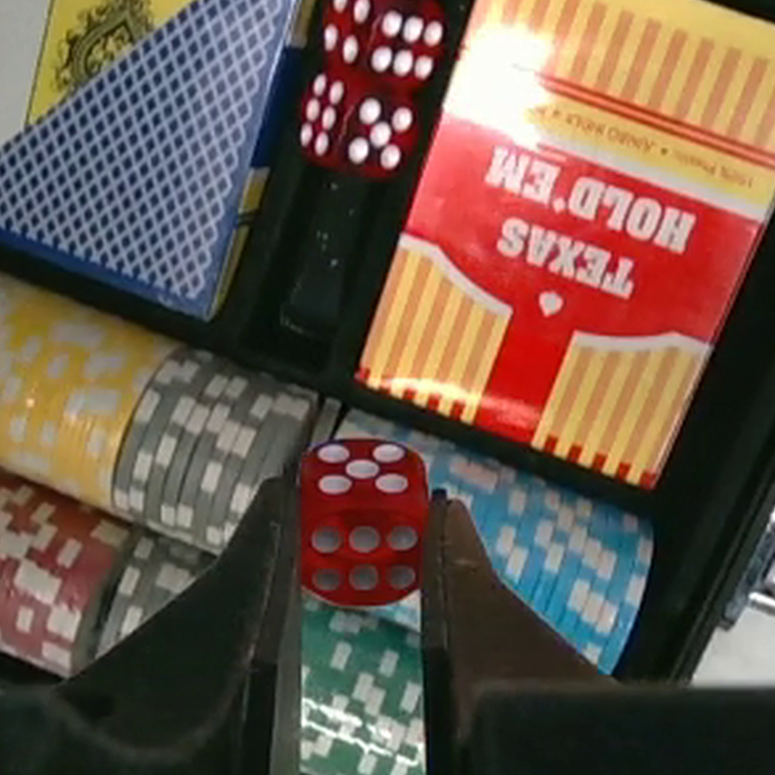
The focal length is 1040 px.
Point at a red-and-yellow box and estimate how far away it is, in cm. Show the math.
Pixel: (625, 120)
Edges: (426, 157), (744, 267)
Span in the image = √((744 − 426)² + (267 − 157)²) = 336 px
Real span ≈ 6.4 cm
Distance = focal length × real span ÷ span in the image = 1040 × 6.4 ÷ 336 = 19.8 cm
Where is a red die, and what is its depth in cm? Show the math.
Pixel: (361, 485)
Edges: (363, 440), (363, 607)
Span in the image = 607 − 440 = 167 px
Real span ≈ 2.4 cm
Distance = focal length × real span ÷ span in the image = 1040 × 2.4 ÷ 167 = 14.9 cm
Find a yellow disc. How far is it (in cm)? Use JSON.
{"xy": [25, 379], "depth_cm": 20.8}
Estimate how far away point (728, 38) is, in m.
0.185
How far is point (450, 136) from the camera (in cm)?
19.8
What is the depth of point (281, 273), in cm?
22.1
